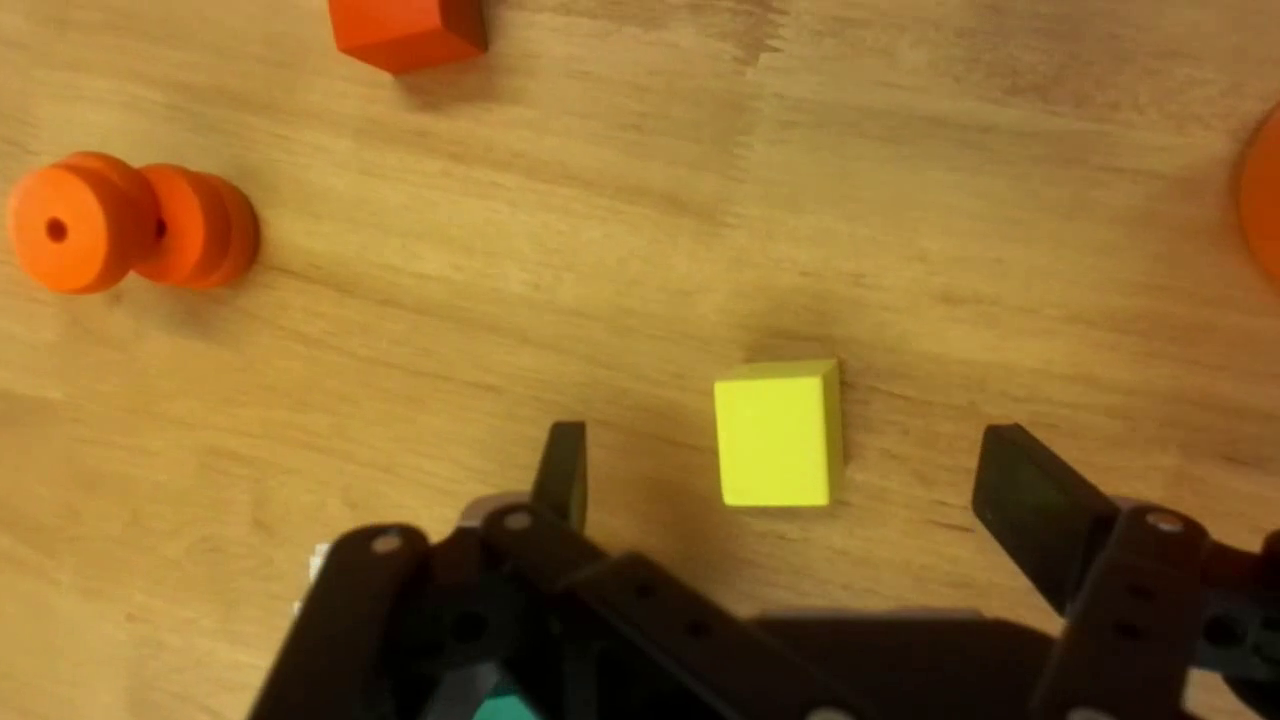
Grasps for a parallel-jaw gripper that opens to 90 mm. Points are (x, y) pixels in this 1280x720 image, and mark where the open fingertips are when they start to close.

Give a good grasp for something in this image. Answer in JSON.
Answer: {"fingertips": [[686, 421], [869, 422]]}

